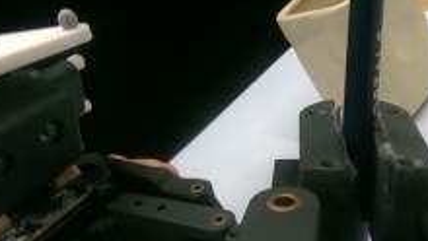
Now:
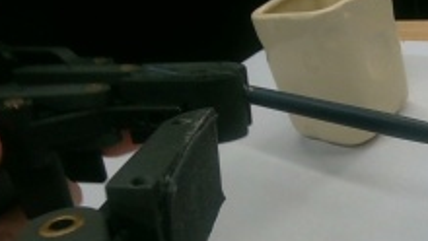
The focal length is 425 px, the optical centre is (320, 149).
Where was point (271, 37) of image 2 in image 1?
[297, 36]
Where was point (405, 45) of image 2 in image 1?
out of view
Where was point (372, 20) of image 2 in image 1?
[395, 3]
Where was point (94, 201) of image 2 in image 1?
hidden
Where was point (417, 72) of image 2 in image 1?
out of view
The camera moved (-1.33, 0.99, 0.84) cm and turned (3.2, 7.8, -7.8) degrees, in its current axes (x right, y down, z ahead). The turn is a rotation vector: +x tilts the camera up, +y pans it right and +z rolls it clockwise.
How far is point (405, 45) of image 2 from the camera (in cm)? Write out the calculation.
Same point in image 1: out of view, so can't triangulate
Depth by eye ~ 45.0 cm
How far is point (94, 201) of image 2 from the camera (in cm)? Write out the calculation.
Same point in image 1: hidden, so can't triangulate
Depth by eye ~ 37.2 cm
